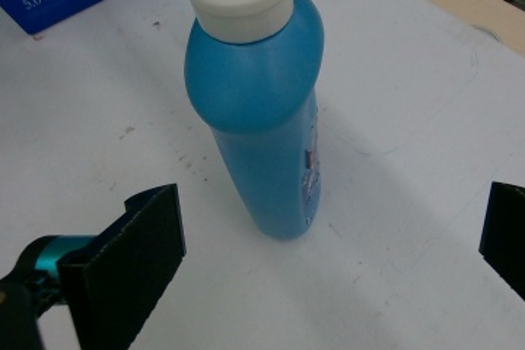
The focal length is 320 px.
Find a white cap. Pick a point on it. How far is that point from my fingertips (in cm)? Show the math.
Where the fingertips would meet: pixel (321, 199), depth: about 11.2 cm
White cap: pixel (238, 21), depth: about 9.1 cm
Ahead = object depth - fingertip depth = 9.1 - 11.2 = -2.1 cm
Right of the fingertips: about -2.6 cm
Down from the fingertips: about -5.3 cm
Total distance = sqrt(ahead^2 + right^2 + down^2) = sqrt((-2.1)^2 + (-2.6)^2 + (-5.3)^2) = 6.3 cm
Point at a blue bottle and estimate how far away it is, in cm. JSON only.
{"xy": [255, 44], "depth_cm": 9.9}
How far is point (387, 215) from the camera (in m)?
0.25
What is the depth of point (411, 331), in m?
0.21
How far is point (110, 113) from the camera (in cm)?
30.3
